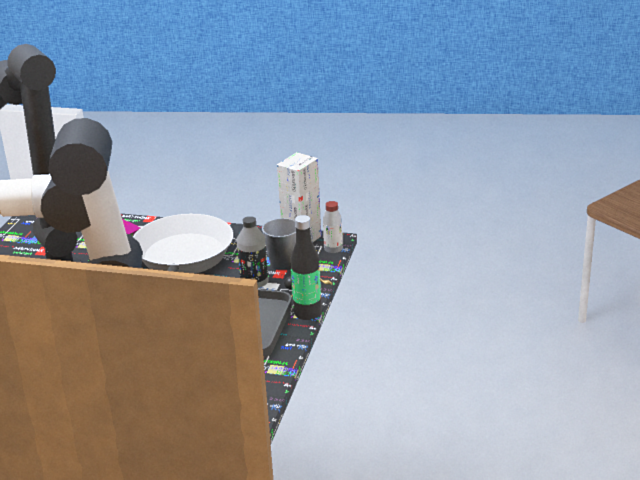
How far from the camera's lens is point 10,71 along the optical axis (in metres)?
2.258

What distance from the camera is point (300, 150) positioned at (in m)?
5.215

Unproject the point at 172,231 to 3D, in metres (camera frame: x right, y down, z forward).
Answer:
(-0.361, -0.021, 2.643)

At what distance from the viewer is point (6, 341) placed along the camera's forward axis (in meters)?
1.970

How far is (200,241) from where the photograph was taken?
261.3 cm

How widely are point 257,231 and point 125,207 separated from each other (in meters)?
2.509

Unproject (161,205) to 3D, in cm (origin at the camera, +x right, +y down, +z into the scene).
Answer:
(-70.2, -15.3, 478.1)

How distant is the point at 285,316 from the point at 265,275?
159 mm

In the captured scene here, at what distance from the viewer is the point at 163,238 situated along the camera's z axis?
2.632 metres

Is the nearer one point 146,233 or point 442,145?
point 146,233

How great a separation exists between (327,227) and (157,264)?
1.315 ft

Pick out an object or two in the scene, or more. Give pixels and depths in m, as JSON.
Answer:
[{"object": "box", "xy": [300, 190], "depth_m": 2.491}]

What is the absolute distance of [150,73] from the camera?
5597 millimetres

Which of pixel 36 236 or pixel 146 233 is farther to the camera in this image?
pixel 146 233

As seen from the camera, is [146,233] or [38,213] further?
[146,233]

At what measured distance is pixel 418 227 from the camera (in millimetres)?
4513

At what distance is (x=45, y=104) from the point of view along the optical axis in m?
2.268

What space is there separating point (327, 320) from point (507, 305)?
2.187ft
